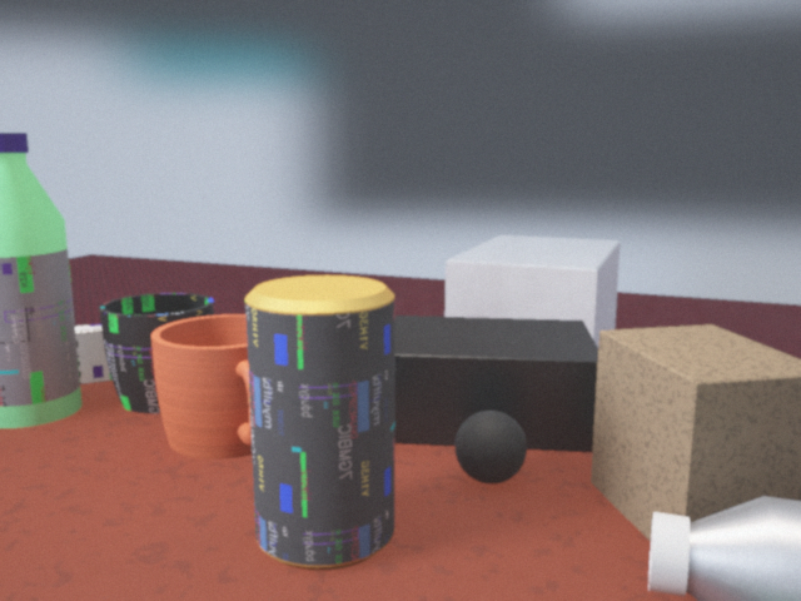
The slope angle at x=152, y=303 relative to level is 89°.
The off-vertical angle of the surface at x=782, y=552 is 43°.
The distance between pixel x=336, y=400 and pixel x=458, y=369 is 15 cm.
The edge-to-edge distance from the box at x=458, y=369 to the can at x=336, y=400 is 8 cm.
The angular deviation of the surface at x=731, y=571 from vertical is 19°.
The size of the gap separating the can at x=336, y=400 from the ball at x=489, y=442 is 5 cm.
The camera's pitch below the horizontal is 12°.
